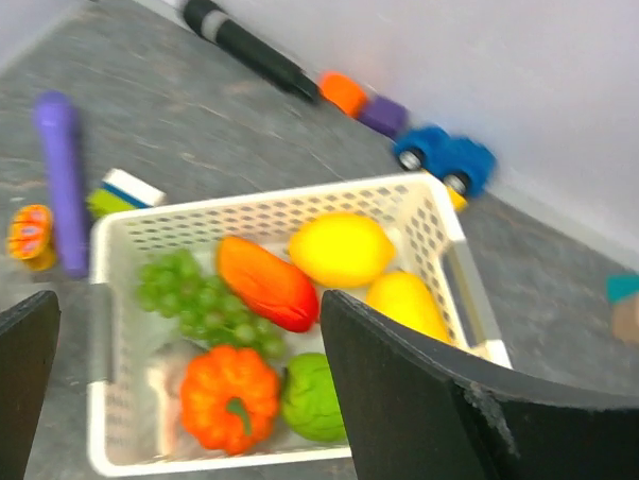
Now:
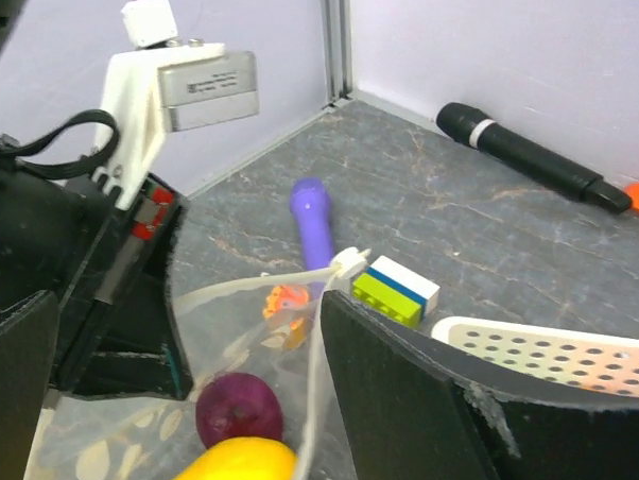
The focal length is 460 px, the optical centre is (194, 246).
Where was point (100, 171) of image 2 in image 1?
moved
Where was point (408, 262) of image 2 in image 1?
[145, 169]
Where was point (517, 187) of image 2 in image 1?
[243, 82]
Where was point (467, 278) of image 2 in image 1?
[195, 178]
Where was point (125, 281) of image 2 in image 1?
moved
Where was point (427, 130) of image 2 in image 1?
[176, 25]
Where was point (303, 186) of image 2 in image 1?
[45, 101]
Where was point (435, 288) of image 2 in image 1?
[159, 194]
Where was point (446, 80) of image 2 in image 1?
out of view
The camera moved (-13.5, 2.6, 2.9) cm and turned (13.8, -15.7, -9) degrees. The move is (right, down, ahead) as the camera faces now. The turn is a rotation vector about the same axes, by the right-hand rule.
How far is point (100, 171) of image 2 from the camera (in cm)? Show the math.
Same point in image 1: it moved, so can't triangulate
Depth by eye ≈ 18.3 cm
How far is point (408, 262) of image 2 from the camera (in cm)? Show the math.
Same point in image 1: (145, 169)
Lens distortion: small
Without the rotation = (145, 169) rotated by (-13.8, 15.7, 9) degrees = (276, 284)
Parallax in x = 276 − 408 = -132 px
Pixels from centre = 276 − 194 = 82 px
Depth = (focal length × move right − pixels from centre × move ahead) ÷ parallax = (460 × (-13.5) − 82 × 2.9) ÷ (-132) = (-6210 − 237.8) ÷ (-132) = -6447.8 ÷ (-132) = 48.8 cm
